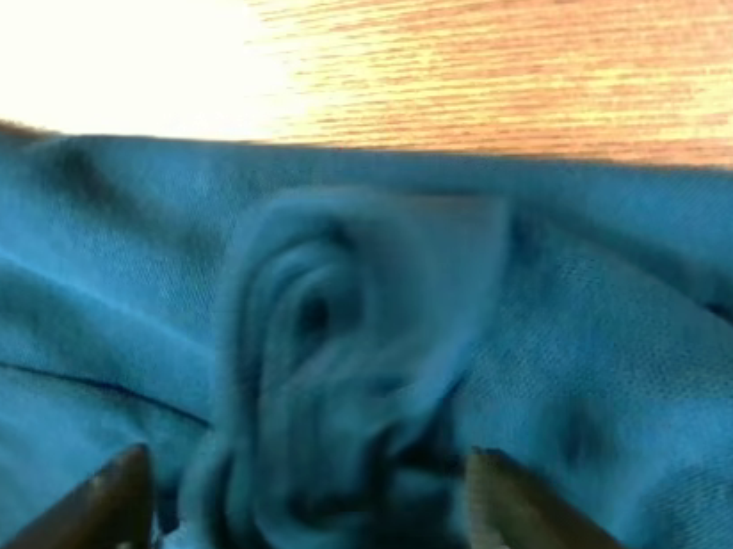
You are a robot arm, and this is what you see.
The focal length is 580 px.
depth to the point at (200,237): 6.2in
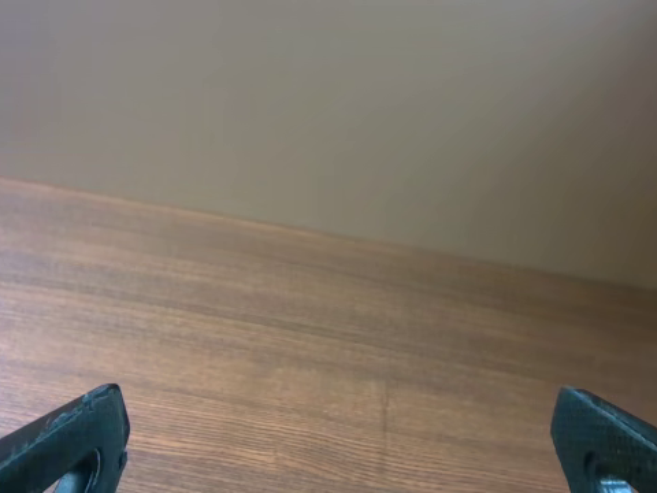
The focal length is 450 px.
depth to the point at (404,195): 23.1in
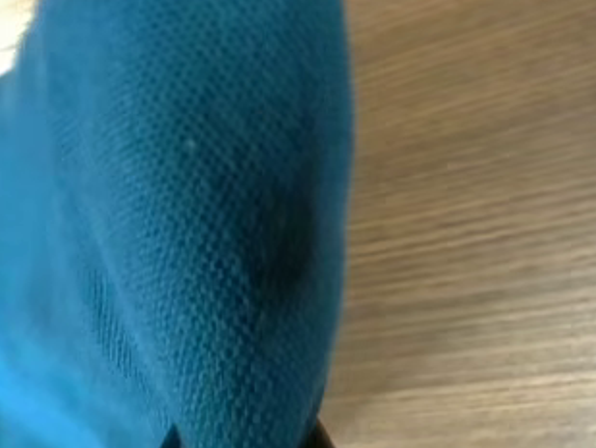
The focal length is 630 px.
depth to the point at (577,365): 8.2in
